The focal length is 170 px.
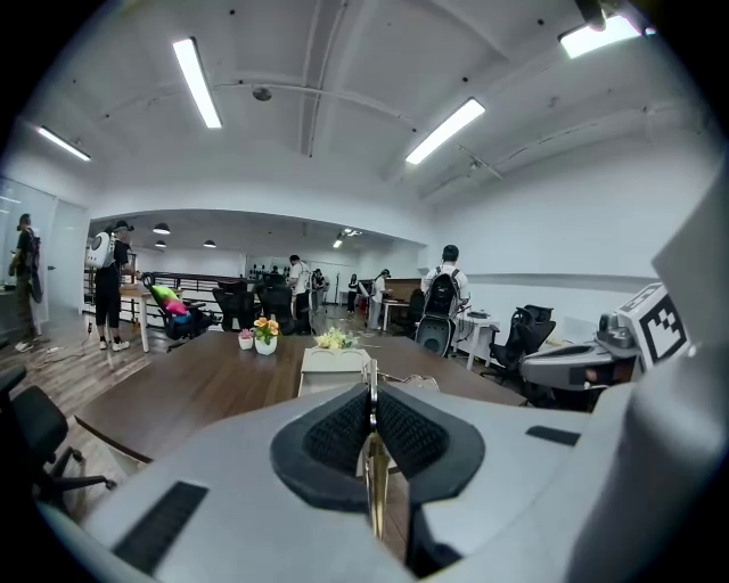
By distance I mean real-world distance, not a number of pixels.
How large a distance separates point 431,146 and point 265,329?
2422 millimetres

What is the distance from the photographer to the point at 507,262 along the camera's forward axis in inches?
80.15

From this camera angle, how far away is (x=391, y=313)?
463.7 cm

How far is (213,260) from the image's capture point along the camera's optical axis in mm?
3786

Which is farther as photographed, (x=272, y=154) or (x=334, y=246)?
(x=334, y=246)

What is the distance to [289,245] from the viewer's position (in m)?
4.666

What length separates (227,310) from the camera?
5.515 ft

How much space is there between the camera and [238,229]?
3.936 m

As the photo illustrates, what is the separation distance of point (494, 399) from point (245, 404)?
2.338ft

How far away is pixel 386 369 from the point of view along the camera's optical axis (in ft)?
2.074

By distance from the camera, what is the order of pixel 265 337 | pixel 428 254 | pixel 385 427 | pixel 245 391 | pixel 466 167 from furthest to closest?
pixel 428 254 → pixel 466 167 → pixel 265 337 → pixel 245 391 → pixel 385 427

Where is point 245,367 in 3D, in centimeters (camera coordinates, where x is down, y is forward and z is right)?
(24.7, 48.0, -41.0)

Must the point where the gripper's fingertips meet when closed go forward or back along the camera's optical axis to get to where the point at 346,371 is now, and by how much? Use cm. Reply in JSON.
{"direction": "forward", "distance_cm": 38.1}

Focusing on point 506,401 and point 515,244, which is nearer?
point 506,401

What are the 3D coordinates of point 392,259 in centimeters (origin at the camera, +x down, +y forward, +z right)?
(-105.8, 511.0, 75.6)

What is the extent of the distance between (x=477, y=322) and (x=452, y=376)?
6.376ft

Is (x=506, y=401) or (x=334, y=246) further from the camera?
(x=334, y=246)

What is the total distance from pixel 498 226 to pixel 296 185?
3.352 m

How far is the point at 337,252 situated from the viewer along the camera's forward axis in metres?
5.295

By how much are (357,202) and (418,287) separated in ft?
7.619

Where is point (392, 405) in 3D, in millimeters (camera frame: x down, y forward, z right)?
(60, 82, 13)

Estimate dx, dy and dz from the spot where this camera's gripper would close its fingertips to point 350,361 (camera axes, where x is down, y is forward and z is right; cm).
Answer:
(17.7, 44.9, -6.6)

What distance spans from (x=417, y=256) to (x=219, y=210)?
4.149 meters

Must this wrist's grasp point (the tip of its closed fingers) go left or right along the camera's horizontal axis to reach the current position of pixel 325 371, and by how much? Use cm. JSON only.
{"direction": "left", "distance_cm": 13.2}

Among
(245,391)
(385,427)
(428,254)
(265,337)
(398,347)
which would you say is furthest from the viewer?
(428,254)

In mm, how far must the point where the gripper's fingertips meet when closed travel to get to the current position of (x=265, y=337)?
624

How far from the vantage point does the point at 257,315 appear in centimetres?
203.7
